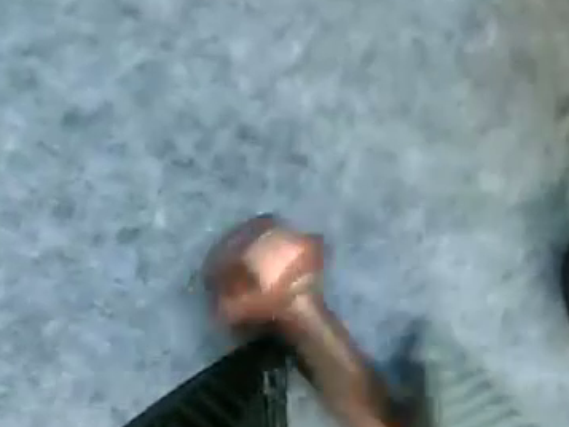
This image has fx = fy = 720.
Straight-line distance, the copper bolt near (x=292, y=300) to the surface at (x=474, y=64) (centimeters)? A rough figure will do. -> 4 centimeters
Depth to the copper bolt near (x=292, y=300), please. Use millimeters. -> 103 millimeters
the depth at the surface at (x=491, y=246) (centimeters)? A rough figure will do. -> 11 centimeters
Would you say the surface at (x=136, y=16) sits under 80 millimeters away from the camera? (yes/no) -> no
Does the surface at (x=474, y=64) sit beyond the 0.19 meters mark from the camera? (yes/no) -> no
